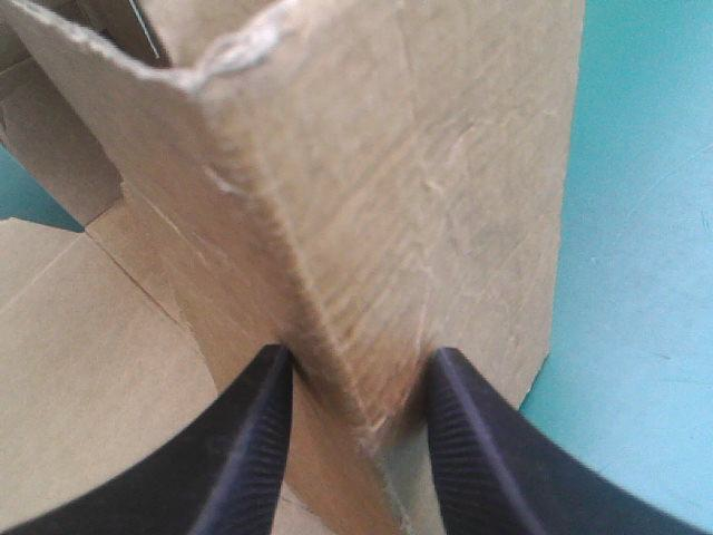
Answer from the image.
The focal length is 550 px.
> State how much farther from the camera the spot at pixel (353, 478) is than the brown box at (391, 168).
A: 5 cm
B: 1 cm
C: 2 cm
A
> State how much farther from the camera the spot at pixel (625, 460) is than the spot at pixel (391, 311).
A: 19 cm
B: 9 cm
C: 13 cm
D: 28 cm
B
> State how much farther from the camera the spot at pixel (284, 365) is than the spot at pixel (342, 173).
A: 3 cm
B: 6 cm
A
> Say the depth of the teal-green cover at (646, 280).
A: 14 cm
B: 8 cm
C: 22 cm
C
> Under 4 cm from the camera, the spot at pixel (465, 441)?
A: Yes
B: No
B
> Could you estimate how far the spot at pixel (353, 200) is from the camera?
A: 4 cm
B: 1 cm
C: 8 cm
D: 2 cm
C
